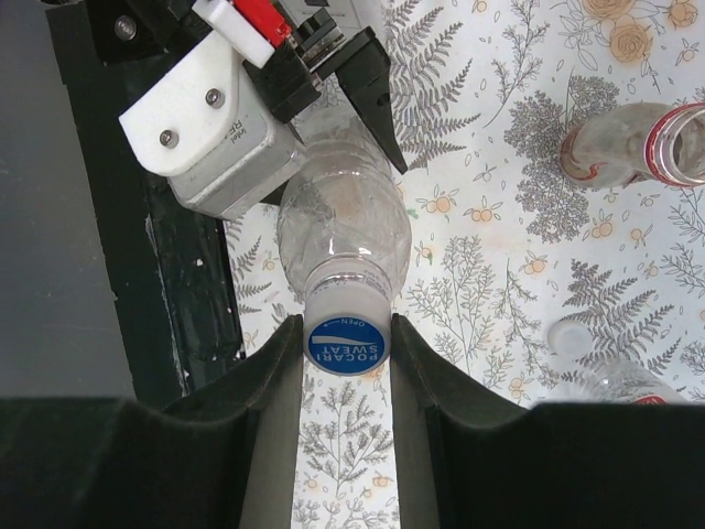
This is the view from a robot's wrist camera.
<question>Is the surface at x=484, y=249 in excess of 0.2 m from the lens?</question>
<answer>Yep.</answer>
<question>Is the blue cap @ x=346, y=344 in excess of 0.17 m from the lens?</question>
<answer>Nope.</answer>
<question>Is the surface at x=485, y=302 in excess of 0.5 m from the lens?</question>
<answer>Nope.</answer>
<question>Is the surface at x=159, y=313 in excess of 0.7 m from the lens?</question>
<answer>Nope.</answer>
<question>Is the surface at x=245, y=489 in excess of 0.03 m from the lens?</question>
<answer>Yep.</answer>
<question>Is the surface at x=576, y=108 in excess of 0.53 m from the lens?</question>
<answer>Nope.</answer>
